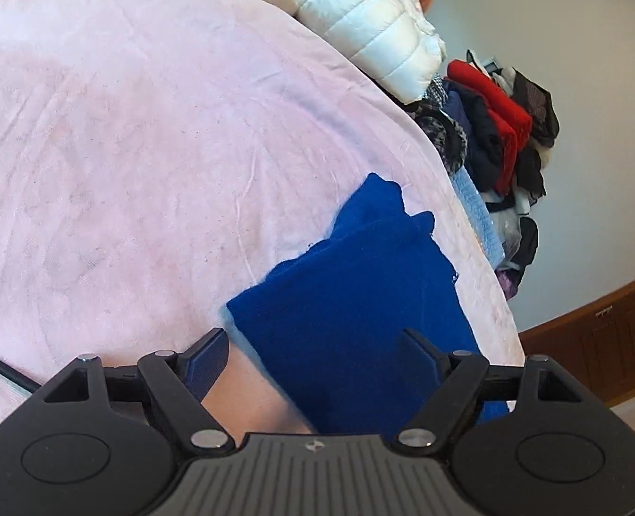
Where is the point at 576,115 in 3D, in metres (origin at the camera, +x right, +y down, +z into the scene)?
(1.634, -0.881, 1.658)

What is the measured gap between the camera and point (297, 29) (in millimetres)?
423

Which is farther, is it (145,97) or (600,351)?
(600,351)

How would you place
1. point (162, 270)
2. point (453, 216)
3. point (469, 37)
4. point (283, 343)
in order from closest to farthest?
point (162, 270)
point (283, 343)
point (453, 216)
point (469, 37)

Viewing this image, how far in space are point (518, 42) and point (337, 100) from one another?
2310 mm

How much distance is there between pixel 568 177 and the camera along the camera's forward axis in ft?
5.77

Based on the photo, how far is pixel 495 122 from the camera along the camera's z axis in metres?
1.46

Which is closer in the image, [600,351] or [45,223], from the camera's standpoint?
[45,223]

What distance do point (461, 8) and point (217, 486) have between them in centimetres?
285.0

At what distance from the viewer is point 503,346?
527 mm

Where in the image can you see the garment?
[356,314]

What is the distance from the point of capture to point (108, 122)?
13.9cm

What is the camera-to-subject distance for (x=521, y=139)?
147.4 centimetres

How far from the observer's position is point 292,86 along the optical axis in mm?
303

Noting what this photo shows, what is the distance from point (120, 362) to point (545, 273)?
237.4 centimetres

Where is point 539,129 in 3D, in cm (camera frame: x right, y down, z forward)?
(116.1, -66.1, 150.0)

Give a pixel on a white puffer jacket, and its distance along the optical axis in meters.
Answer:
(366, 17), 0.460 meters

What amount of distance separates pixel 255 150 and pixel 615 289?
96.66 inches

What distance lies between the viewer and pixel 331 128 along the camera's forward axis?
0.33m
